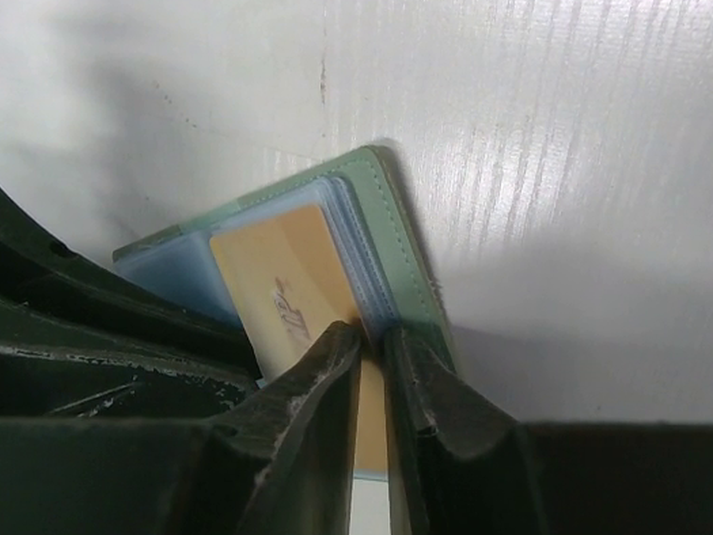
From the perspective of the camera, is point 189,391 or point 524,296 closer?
point 524,296

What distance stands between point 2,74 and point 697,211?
0.298 metres

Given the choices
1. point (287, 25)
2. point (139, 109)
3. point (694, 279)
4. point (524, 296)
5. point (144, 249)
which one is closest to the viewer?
point (694, 279)

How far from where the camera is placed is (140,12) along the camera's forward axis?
0.610ft

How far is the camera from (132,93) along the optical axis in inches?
7.97

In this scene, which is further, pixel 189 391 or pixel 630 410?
pixel 189 391

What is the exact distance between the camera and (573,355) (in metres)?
0.125

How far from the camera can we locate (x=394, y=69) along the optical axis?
0.132m

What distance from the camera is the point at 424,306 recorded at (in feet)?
0.477

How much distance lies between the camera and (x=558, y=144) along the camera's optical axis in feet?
0.371

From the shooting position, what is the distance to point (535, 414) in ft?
0.447

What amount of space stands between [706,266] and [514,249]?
0.040 meters

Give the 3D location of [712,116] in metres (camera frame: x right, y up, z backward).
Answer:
(0.066, 0.028, -0.094)

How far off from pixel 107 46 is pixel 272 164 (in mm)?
91

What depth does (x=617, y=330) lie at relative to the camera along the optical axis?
0.117m

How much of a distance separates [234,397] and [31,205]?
0.188m

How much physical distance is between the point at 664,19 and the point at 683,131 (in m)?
0.021

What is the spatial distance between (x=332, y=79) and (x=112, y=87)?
11.1 centimetres

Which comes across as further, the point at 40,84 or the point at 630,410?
the point at 40,84

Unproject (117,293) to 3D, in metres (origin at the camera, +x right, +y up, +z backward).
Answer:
(-0.081, -0.009, -0.184)

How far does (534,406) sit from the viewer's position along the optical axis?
0.445ft

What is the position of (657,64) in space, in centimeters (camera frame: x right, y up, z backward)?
(5.7, 3.8, -9.7)

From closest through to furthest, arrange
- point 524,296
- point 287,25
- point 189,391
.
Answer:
point 524,296
point 287,25
point 189,391
